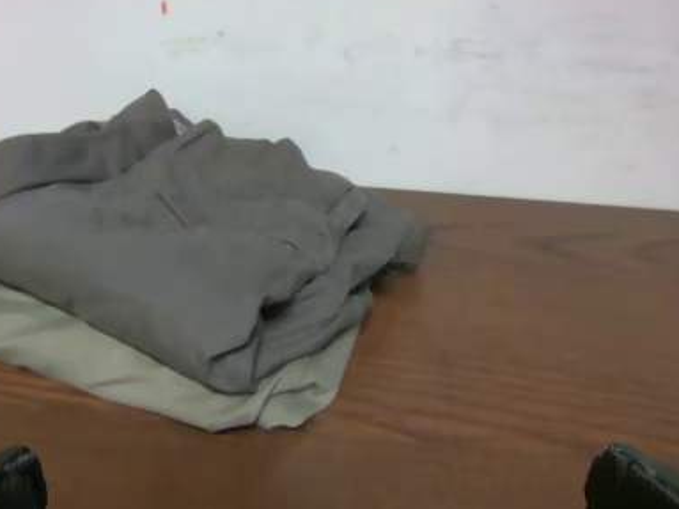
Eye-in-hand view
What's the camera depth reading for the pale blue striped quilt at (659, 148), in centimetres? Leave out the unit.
Not visible.

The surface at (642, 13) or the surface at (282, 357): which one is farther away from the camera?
surface at (642, 13)

